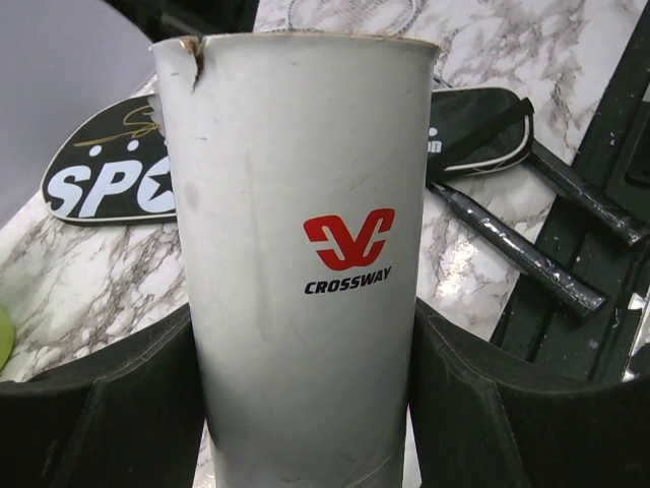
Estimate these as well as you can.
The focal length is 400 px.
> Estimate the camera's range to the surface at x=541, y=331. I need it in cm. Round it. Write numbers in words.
Thirty-four centimetres
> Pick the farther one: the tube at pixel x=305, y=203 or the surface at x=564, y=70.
The surface at x=564, y=70
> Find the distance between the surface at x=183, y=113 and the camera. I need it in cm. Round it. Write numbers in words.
Eight centimetres
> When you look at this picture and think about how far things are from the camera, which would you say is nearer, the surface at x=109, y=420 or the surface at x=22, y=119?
The surface at x=109, y=420
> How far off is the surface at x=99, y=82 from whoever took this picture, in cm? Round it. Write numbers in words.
Sixty-seven centimetres
